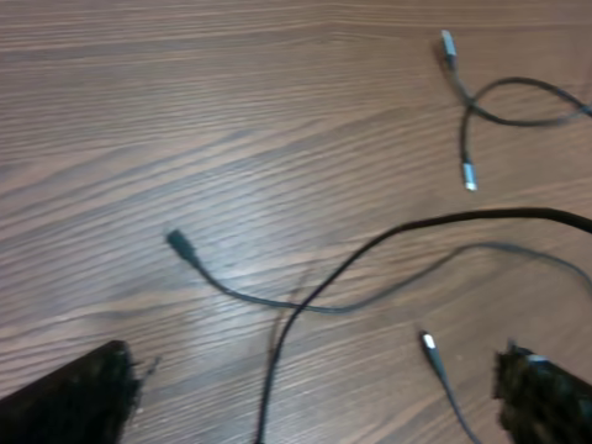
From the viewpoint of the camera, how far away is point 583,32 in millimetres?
527

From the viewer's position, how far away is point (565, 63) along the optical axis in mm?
504

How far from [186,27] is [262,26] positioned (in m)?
0.071

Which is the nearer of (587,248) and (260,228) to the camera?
(260,228)

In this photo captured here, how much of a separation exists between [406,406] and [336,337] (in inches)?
3.67

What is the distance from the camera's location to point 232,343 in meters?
0.331

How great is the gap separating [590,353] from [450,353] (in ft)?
0.611

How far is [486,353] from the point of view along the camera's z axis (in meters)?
0.391

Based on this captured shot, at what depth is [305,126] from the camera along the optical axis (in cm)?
38.6

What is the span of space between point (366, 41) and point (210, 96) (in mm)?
182

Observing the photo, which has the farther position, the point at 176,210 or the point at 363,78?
the point at 363,78

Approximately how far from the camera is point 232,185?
0.356m

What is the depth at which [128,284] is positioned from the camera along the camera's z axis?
0.319m

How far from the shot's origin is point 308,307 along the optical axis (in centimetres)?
35.3

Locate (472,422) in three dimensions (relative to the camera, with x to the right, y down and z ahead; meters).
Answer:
(0.171, 0.193, 0.374)

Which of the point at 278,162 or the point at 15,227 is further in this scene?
the point at 278,162

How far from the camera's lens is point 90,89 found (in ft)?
1.115

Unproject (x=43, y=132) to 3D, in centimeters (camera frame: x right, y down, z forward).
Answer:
(-19.7, -7.0, 32.5)

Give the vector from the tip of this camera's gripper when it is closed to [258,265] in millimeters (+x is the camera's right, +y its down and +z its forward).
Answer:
(-37, 4, 253)

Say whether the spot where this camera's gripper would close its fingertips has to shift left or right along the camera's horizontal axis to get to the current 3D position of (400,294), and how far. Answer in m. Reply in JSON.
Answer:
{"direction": "right", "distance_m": 0.095}

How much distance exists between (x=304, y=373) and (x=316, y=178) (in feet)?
0.572

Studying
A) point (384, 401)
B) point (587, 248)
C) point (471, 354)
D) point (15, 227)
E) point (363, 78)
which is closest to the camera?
point (15, 227)

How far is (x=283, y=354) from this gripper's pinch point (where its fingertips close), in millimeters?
257

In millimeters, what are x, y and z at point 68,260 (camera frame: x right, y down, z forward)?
(-171, 29, 312)

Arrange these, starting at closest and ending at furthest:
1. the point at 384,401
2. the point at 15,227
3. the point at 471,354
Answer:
the point at 15,227, the point at 384,401, the point at 471,354

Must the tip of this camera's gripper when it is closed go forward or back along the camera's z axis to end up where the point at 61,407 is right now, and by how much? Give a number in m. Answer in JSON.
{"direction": "back", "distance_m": 0.021}

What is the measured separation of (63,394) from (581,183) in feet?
1.856
